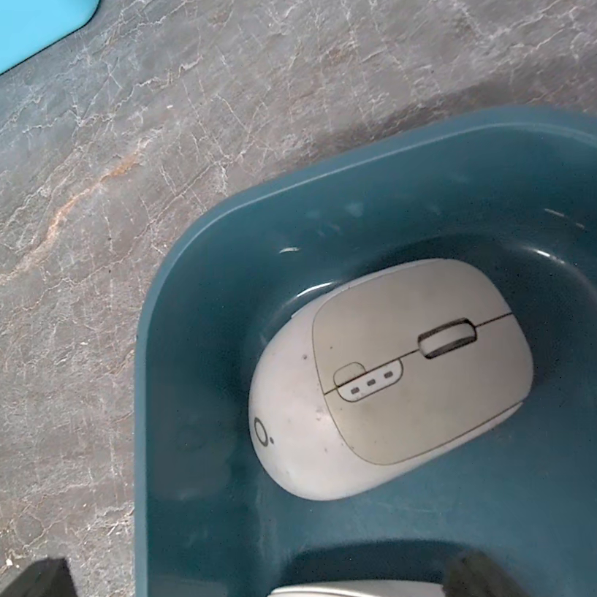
With the camera turning rightward, would whatever is at the centre of the current view leave the shot later or earlier than the mouse?
A. earlier B. later
A
If the mouse were knocked straight sideways toward the farther of the photo's left and right edges, which edge would it head for, right or left?
A. left B. right
A
